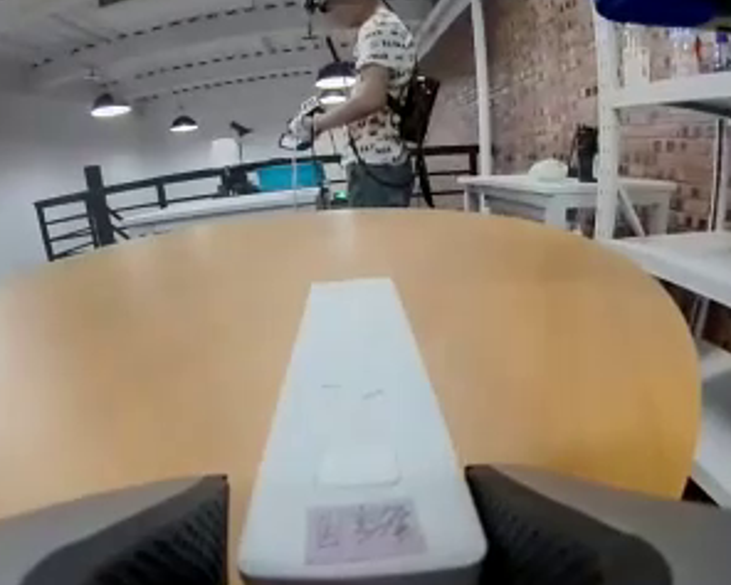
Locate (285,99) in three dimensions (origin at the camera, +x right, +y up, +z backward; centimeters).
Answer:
(-105.0, 261.3, -461.2)

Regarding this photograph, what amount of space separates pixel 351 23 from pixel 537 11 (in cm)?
165.7

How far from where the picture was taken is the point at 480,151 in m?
3.133

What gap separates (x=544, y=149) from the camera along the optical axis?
2337mm

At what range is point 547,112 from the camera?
223.2 cm

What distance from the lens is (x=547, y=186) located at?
1.163 metres

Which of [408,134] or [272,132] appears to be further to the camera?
[272,132]

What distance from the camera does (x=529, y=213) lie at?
136.2cm

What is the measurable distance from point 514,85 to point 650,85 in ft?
7.051

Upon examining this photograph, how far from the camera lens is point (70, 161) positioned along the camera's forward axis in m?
3.767

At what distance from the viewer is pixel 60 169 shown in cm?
361.1

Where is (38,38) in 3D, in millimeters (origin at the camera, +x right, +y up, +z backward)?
(-3297, 2656, -2540)

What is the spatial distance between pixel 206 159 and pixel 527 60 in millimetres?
4126

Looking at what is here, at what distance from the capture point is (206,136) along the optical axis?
15.201 ft

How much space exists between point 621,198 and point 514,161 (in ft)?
6.345

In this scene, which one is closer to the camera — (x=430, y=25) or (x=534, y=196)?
(x=534, y=196)

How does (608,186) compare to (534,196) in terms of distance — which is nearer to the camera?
(608,186)

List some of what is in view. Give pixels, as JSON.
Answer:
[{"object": "strip", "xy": [351, 425]}]
